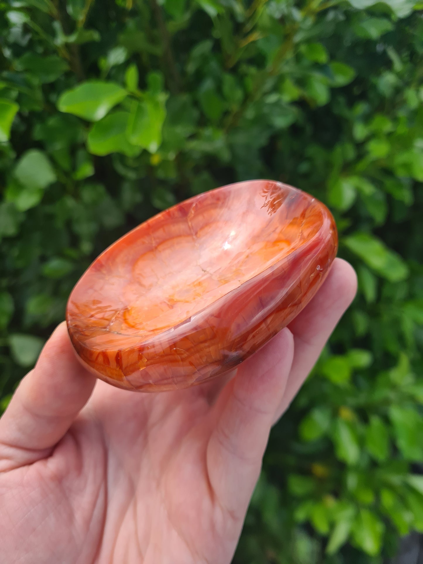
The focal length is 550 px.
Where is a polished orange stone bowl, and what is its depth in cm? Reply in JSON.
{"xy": [200, 286], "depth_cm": 19.9}
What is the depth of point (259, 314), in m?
0.153
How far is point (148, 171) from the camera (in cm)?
24.0
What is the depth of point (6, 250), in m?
0.248
